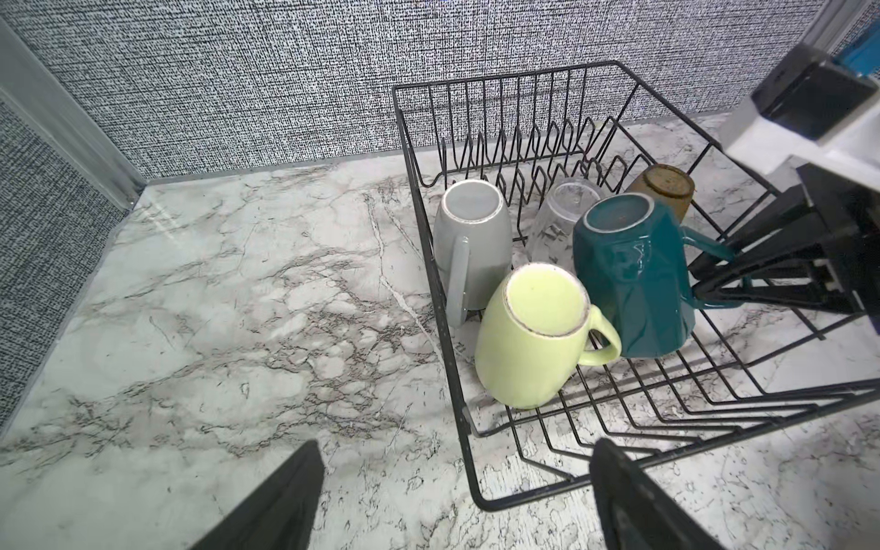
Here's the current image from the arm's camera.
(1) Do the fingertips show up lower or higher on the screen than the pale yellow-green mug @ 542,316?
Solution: In the photo, the fingertips appear lower than the pale yellow-green mug @ 542,316.
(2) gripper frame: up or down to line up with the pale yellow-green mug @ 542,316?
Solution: Move the gripper down.
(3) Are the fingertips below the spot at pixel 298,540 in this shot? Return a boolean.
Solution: False.
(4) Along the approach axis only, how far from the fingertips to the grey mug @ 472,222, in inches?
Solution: Around 7.1 inches forward.
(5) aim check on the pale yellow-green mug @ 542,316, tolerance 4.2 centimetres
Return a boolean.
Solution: false
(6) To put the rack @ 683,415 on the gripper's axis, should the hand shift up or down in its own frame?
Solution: Move down.
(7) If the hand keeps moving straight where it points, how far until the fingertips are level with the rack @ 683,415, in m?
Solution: It's 0.137 metres.
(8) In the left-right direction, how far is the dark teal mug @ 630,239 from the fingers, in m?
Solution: 0.119 metres right, more or less.
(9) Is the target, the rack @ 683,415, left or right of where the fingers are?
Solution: My answer: right.
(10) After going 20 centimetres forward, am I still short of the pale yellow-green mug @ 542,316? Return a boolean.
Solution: false
